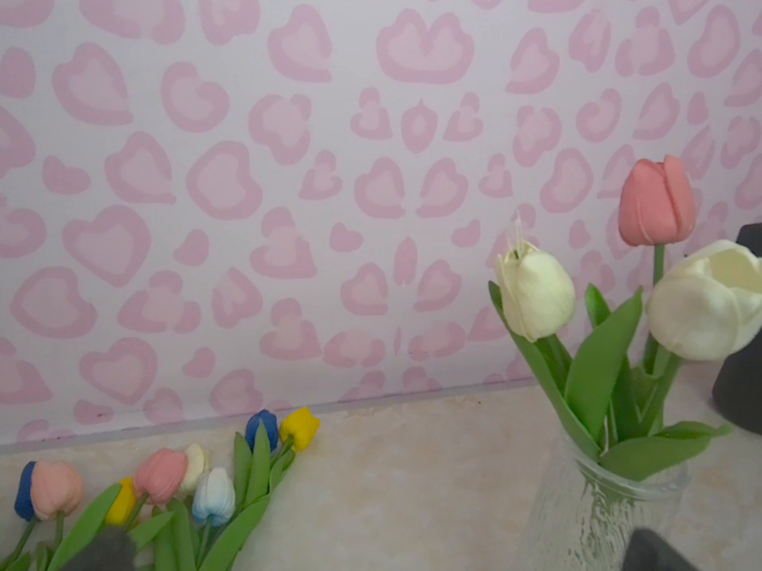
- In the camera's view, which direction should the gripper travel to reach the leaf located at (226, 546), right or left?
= left
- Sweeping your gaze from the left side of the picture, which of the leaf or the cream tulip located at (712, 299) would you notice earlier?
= the leaf
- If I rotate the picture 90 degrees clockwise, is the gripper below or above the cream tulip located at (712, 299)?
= above
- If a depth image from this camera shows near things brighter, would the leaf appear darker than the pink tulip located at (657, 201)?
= yes
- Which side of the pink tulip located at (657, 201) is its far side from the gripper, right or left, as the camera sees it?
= right
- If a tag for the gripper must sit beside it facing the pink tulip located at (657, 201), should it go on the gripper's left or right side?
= right
